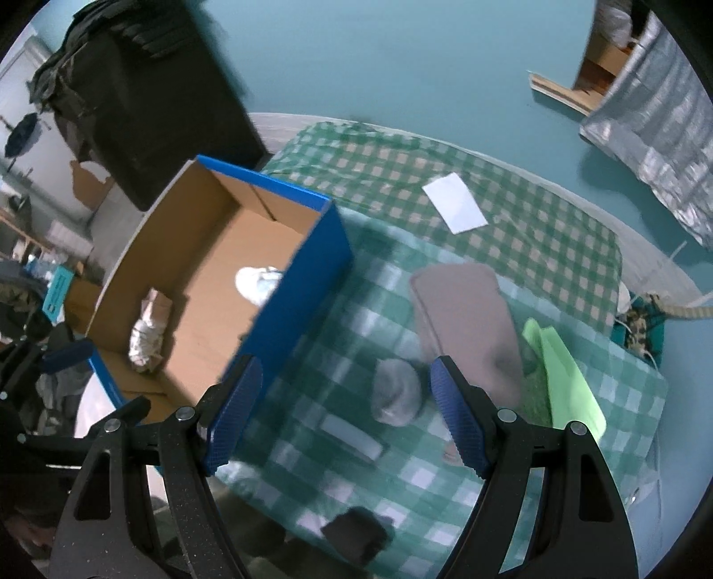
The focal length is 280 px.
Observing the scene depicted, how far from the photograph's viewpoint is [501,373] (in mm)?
203

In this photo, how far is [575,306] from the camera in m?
0.535

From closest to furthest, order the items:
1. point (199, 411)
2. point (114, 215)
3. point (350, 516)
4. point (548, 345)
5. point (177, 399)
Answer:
point (199, 411), point (350, 516), point (548, 345), point (177, 399), point (114, 215)

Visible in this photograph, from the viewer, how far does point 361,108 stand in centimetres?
72.6

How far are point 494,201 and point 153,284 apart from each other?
79.9cm

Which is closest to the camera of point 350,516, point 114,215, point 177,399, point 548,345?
point 350,516

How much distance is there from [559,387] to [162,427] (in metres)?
0.341

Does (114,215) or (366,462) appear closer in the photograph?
(366,462)

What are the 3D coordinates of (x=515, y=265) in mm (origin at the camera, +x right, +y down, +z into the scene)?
(436, -58, 608)

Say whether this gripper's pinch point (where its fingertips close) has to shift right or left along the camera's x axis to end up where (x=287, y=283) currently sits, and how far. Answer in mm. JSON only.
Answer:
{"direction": "left", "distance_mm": 47}

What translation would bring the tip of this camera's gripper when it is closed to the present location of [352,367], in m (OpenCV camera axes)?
(0.007, 0.047, 0.152)

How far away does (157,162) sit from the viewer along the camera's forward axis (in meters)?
0.697

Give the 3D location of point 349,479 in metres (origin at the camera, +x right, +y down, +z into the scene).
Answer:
(0.004, 0.202, 0.240)

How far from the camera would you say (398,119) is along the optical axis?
0.709 m

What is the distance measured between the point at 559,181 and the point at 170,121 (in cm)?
123.4

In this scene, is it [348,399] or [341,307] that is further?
[341,307]

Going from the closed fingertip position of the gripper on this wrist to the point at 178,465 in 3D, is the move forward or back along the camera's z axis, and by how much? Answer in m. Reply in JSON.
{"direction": "back", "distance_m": 0.079}

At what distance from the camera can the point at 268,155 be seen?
113.9 centimetres

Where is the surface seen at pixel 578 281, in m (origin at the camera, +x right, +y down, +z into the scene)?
(0.638, -0.019, 0.553)

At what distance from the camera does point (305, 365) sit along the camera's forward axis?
0.949 feet

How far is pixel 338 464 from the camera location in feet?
0.811

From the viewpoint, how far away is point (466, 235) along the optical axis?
0.643 metres

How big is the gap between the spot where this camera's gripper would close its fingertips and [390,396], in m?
0.120

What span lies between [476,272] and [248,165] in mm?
1137

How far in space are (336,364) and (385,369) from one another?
67mm

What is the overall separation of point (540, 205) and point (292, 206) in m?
0.726
